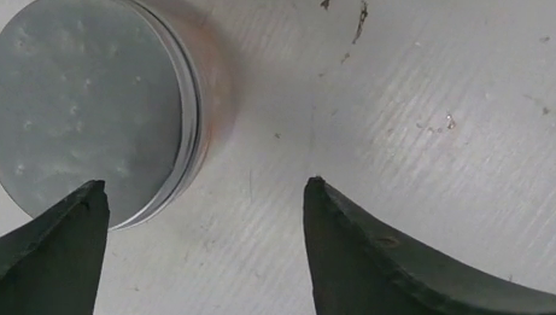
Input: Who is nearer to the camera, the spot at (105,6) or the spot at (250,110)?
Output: The spot at (105,6).
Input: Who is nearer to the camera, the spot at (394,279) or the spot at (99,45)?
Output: The spot at (394,279).
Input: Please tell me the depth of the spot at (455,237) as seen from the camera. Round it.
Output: About 24 centimeters.
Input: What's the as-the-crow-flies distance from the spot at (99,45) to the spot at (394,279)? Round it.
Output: About 12 centimeters.
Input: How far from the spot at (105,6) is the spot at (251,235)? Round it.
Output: About 13 centimeters.
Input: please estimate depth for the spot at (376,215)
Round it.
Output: About 24 centimeters.
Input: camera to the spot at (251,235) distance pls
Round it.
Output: About 24 centimeters.
